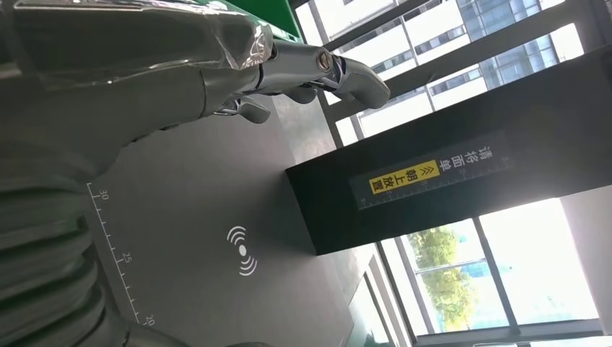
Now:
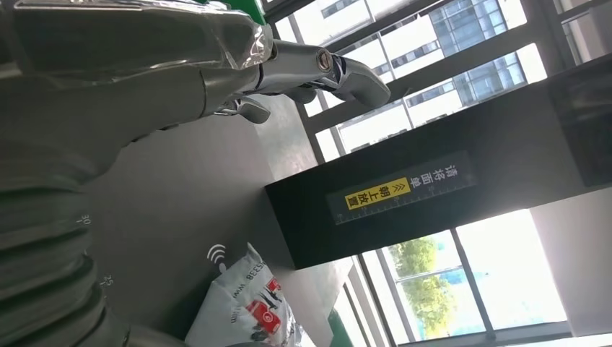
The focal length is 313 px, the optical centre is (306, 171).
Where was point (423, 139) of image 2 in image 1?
[453, 119]
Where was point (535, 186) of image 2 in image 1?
[580, 170]
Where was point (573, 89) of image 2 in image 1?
out of view
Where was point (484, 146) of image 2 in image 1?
[522, 126]
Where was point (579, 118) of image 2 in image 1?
out of view
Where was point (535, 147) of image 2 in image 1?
[580, 127]
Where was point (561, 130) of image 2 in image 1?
out of view
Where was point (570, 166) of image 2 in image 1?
out of view
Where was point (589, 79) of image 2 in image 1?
out of view
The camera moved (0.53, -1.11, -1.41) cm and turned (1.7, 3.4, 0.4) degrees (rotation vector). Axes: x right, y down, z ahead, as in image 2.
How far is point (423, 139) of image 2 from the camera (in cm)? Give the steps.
In image 1: (453, 119)
Lens distortion: small
Without the rotation = (453, 119) rotated by (-1.7, -3.4, -0.4) degrees = (430, 129)
Parallax in y = 129 − 139 = -10 px
Pixels from centre = 129 − 171 = -42 px
Depth = (focal length × move down − pixels from centre × move ahead) ÷ parallax = (313 × (-1.11) − (-42) × (-1.41)) ÷ (-10) = (-347.43 − 59.22) ÷ (-10) = -406.65 ÷ (-10) = 40.7 cm
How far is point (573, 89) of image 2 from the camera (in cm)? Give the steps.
In image 1: out of view, so can't triangulate
Estimated depth ≈ 35.3 cm
